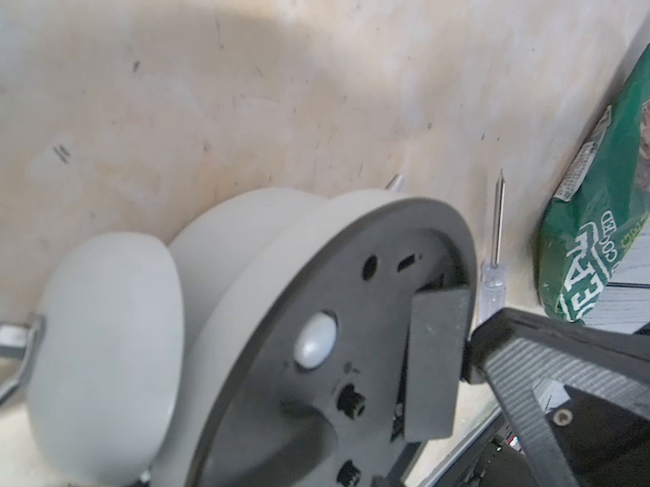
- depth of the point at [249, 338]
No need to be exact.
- roughly 7 cm
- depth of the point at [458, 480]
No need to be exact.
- roughly 40 cm
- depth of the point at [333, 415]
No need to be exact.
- roughly 10 cm
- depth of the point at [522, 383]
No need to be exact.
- roughly 13 cm
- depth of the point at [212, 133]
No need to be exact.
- roughly 11 cm
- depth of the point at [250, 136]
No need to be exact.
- roughly 12 cm
